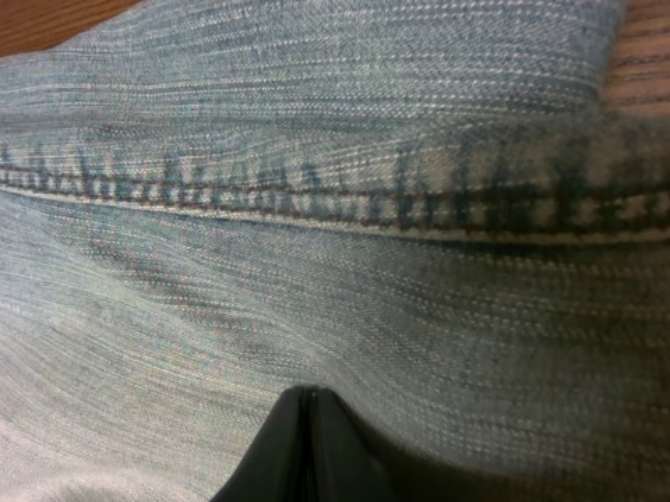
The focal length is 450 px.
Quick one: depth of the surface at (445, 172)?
0.085 m

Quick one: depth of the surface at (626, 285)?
0.078 m

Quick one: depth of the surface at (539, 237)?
0.081 m

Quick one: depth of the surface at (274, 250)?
0.102 m

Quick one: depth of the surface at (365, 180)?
0.092 m

